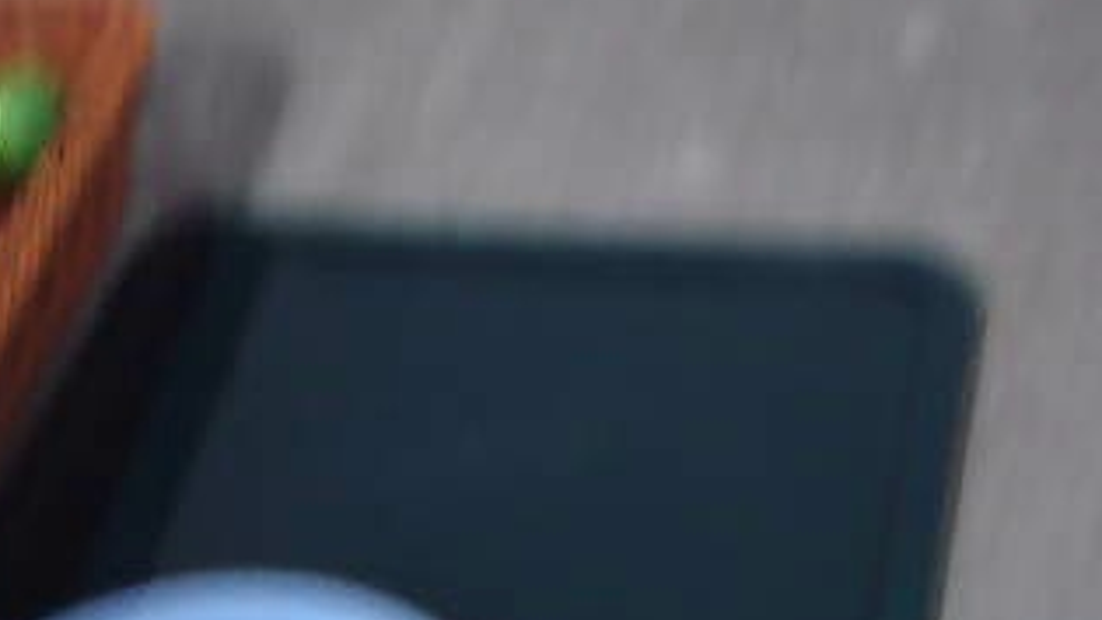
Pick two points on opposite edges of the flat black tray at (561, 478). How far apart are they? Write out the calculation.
True size ≈ 26.4 cm
Edges: (43, 426), (953, 506)
Apparent size = √((953 - 43)² + (506 - 426)²) = 914 px
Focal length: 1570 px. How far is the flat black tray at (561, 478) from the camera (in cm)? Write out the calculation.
Depth = focal length × true size / apparent size = 1570 × 26.4 / 914 = 45.3 cm
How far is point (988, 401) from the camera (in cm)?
42.7
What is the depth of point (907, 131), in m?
0.490
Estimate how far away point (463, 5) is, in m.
0.562
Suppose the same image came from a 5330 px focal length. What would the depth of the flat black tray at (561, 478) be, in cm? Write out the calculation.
Depth = focal length × true size / apparent size = 5330 × 26.4 / 914 = 154.0 cm
